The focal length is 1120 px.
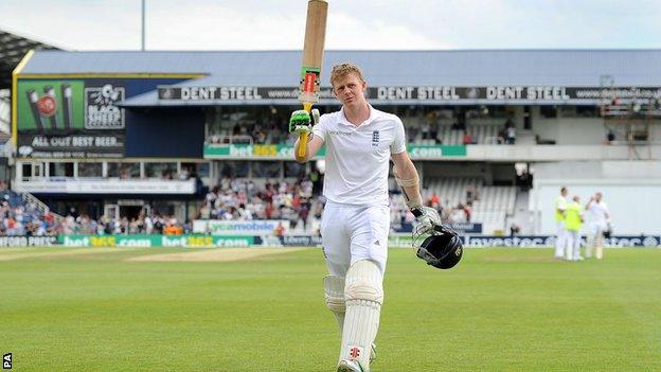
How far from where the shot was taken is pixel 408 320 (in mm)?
12641

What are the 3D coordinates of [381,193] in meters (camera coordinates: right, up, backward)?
(0.37, -0.05, -8.14)

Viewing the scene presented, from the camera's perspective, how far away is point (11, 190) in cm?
5991

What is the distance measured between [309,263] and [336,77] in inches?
811

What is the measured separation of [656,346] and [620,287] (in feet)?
26.4

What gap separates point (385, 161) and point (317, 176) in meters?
48.6

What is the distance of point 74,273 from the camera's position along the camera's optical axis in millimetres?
23219

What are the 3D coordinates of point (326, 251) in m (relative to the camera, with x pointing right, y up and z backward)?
(-0.03, -0.48, -8.27)

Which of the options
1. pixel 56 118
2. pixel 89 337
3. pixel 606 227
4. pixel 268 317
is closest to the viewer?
pixel 89 337

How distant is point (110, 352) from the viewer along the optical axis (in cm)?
962

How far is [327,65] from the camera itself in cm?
6247

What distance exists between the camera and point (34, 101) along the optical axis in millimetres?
61844

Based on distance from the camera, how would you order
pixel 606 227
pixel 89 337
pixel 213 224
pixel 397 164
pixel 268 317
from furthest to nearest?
pixel 213 224, pixel 606 227, pixel 268 317, pixel 89 337, pixel 397 164

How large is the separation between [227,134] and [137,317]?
47.3 m

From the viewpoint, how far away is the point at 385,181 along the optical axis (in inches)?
320

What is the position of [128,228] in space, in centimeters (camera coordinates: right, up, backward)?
(-963, -202, -5350)

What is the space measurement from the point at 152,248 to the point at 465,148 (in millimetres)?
18942

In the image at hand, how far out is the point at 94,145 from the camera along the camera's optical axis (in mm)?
61094

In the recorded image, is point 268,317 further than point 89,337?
Yes

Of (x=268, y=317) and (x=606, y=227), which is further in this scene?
(x=606, y=227)

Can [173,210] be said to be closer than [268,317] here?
No

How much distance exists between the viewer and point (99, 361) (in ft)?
29.5

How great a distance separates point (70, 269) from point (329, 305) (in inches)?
701
